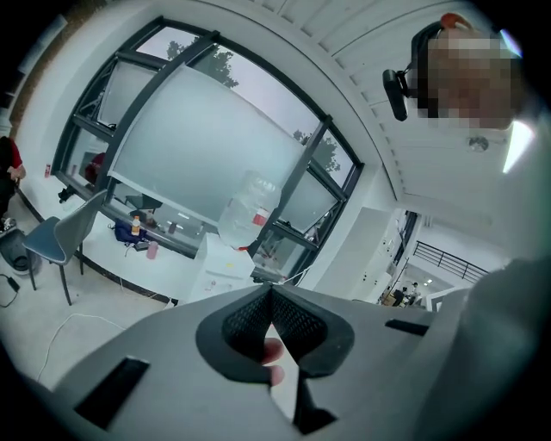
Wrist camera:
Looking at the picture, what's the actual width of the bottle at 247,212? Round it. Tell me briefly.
23 centimetres wide.
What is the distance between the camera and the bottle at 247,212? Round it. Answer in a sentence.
I'd estimate 67 centimetres.
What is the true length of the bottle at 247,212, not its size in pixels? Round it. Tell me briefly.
Around 42 centimetres long.
